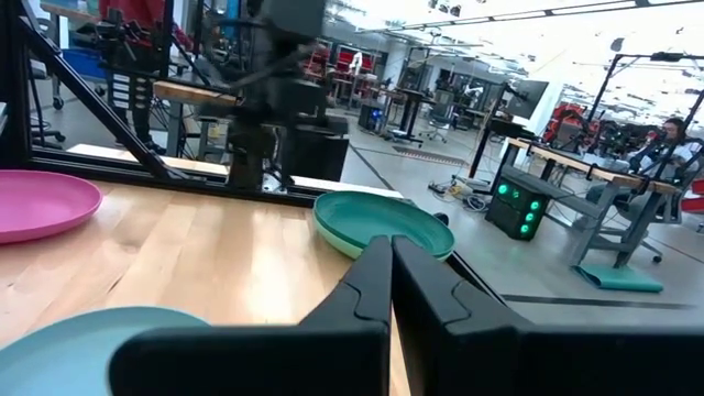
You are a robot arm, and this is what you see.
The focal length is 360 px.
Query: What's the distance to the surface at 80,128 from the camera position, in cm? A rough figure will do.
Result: 310 cm.
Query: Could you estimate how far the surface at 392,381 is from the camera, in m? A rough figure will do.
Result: 0.35 m.
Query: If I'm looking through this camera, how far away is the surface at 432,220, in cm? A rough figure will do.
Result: 69 cm.
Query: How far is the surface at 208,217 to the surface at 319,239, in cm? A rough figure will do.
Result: 18 cm.
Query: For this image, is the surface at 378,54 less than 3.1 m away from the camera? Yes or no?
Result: No.
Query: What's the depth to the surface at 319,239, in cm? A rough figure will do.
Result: 60 cm.
